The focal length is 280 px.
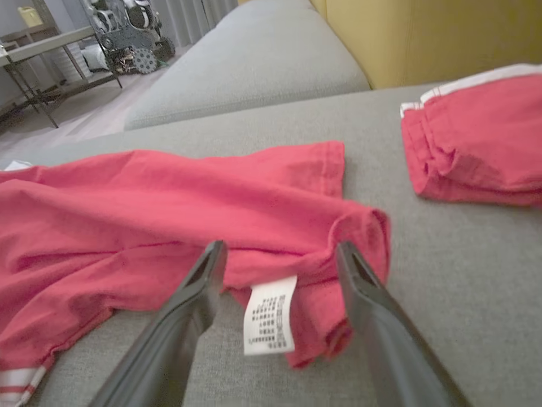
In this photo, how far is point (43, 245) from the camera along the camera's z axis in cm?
19.2

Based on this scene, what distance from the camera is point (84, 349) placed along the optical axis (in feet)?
0.536

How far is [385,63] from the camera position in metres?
0.532

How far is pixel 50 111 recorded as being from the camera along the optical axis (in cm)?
222.8

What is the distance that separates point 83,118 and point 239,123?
6.601 ft

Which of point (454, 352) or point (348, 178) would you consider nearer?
point (454, 352)

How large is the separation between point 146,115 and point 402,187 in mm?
573

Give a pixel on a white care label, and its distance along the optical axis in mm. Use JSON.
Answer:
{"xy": [269, 313], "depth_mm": 110}

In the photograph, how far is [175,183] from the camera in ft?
0.674

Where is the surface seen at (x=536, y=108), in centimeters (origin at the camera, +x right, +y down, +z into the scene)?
(19.4, -7.0, 19.7)

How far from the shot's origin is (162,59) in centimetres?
276.2

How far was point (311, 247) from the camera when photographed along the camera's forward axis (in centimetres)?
13.5

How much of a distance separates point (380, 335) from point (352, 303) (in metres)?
0.015

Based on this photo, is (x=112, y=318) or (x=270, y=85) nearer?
(x=112, y=318)

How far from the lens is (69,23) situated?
316.9cm

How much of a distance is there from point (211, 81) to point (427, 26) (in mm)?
425

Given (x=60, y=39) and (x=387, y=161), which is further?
(x=60, y=39)

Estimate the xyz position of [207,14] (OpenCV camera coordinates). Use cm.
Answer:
(-70.0, -209.3, 323.7)
